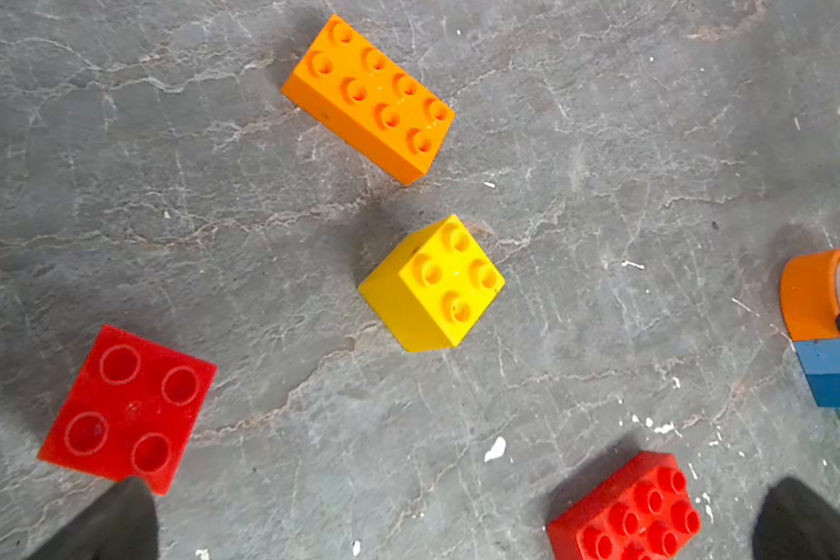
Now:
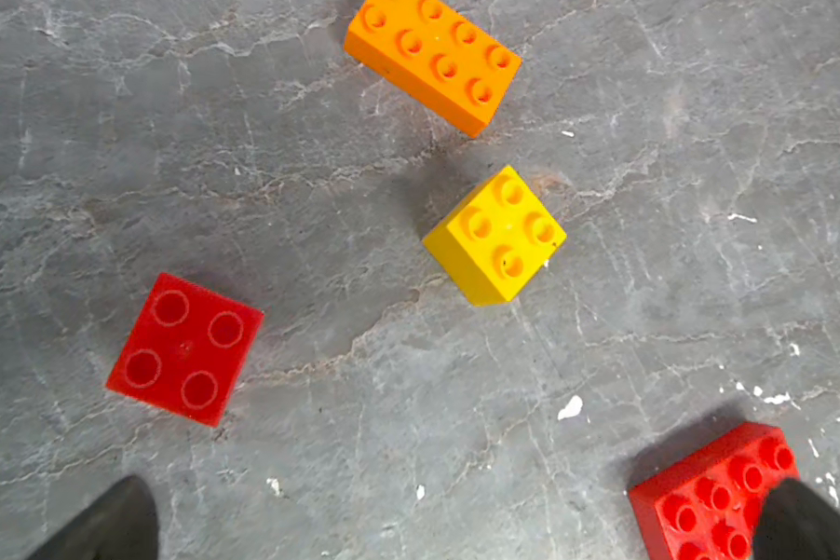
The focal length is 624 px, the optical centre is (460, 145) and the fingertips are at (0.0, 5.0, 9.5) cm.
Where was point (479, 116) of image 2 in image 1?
[417, 166]
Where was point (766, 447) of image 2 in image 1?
[663, 473]
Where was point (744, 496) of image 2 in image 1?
[648, 519]
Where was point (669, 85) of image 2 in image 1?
[573, 143]
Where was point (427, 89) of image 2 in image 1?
[369, 137]
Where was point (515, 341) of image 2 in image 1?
[445, 386]
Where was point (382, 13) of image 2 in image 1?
[328, 60]
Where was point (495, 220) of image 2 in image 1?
[445, 267]
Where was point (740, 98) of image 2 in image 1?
[629, 157]
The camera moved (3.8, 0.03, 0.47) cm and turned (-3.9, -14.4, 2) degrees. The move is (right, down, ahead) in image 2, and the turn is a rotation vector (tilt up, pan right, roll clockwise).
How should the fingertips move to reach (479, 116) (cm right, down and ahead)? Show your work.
In image 1: (417, 166)
Lens distortion: small
Without the rotation = (417, 166) rotated by (3.9, 14.4, -2) degrees = (575, 122)
Disparity in x = 575 − 479 = 96 px
Pixels from centre = 575 − 460 = 115 px
Depth = (focal length × move right − pixels from centre × move ahead) / disparity = (624 × 3.8 − 115 × 0.47) / 96 = (2371.2 − 54.05) / 96 = 2317.15 / 96 = 24.1 cm
Right of the camera = (x − centre x) × depth / focal length = (479 − 460) × 24.1 / 624 = 0.7 cm
Down from the camera = (y − centre y) × depth / focal length = (116 − 145) × 24.1 / 624 = -1.1 cm
Offset = (right, down, depth) − fingertips = (0.7, -1.1, 24.1) − (0.0, 5.0, 9.5) = (0.7, -6.1, 14.6) cm
Would the fingertips close on that exact spot? no
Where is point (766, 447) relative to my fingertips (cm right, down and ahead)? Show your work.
In image 1: (663, 473)
Lens distortion: small
Without the rotation = (663, 473) rotated by (3.9, 14.4, -2) degrees = (857, 447)
Disparity in x = 857 − 766 = 91 px
Pixels from centre = 857 − 460 = 397 px
Depth = (focal length × move right − pixels from centre × move ahead) / disparity = (624 × 3.8 − 397 × 0.47) / 91 = (2371.2 − 186.59) / 91 = 2184.61 / 91 = 24.0 cm
Right of the camera ≈ 11.8 cm
Down from the camera ≈ 10.9 cm
Offset = (right, down, depth) − fingertips = (11.8, 10.9, 24.0) − (0.0, 5.0, 9.5) = (11.8, 5.9, 14.5) cm
Would the fingertips close on that exact spot? no
